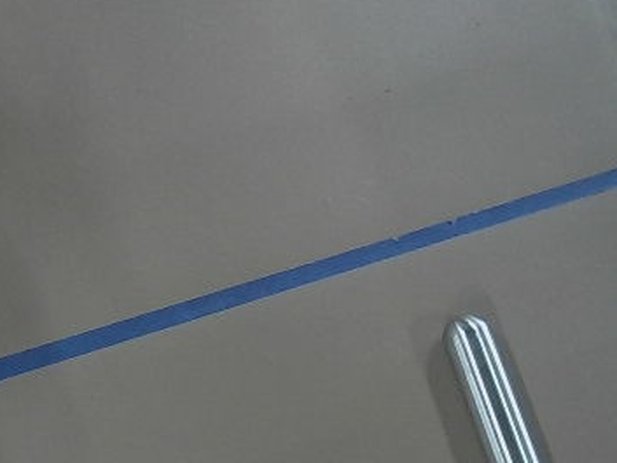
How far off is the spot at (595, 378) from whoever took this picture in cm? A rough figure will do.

42

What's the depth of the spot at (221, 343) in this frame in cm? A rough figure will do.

39

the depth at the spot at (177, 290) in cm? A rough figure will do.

39

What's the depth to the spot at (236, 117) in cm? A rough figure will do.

42

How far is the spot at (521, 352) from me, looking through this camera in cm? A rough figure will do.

42

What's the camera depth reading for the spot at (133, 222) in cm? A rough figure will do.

40

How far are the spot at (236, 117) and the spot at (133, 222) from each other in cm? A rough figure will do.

8

